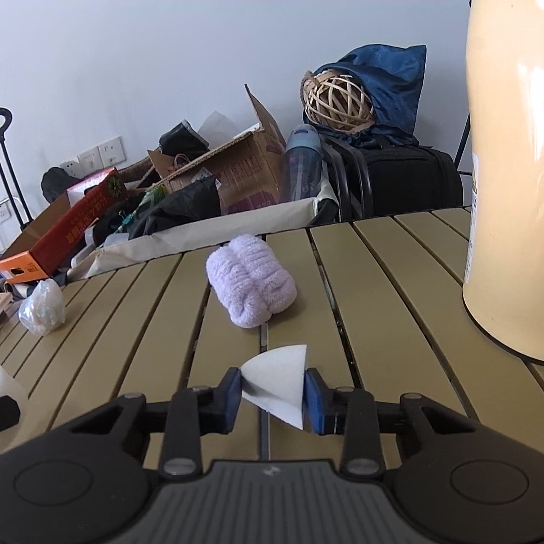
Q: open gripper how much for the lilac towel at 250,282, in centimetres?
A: 5.2
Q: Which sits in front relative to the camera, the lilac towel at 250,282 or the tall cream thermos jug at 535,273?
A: tall cream thermos jug
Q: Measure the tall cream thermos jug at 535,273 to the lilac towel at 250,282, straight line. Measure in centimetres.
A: 19.0
